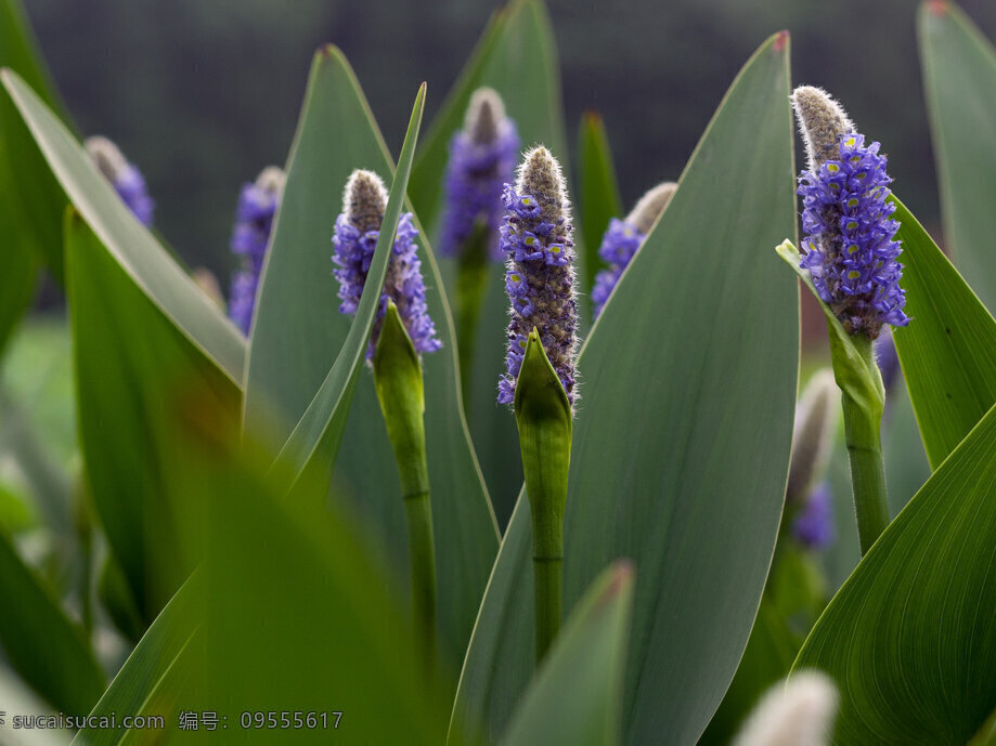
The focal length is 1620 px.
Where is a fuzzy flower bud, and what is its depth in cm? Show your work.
Location: (539, 271)
Edge pixels: (537, 148), (572, 403)
Apparent size = sqrt((572 - 537)^2 + (403 - 148)^2) = 257 px
Actual size ≈ 7.6 cm
Depth = focal length * actual size / apparent size = 1620 * 7.6 / 257 = 47.9 cm
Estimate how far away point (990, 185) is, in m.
0.733
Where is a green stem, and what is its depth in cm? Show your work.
Location: (410, 467)
Edge pixels: (389, 301), (434, 662)
Apparent size = sqrt((434 - 389)^2 + (662 - 301)^2) = 364 px
Actual size ≈ 11.3 cm
Depth = focal length * actual size / apparent size = 1620 * 11.3 / 364 = 50.3 cm
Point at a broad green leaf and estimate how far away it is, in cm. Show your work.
Location: (323, 334)
Edge pixels: (312, 63), (458, 655)
Apparent size = sqrt((458 - 312)^2 + (655 - 63)^2) = 610 px
Actual size ≈ 23.3 cm
Depth = focal length * actual size / apparent size = 1620 * 23.3 / 610 = 61.9 cm
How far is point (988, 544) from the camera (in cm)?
46.0
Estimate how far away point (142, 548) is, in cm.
66.7
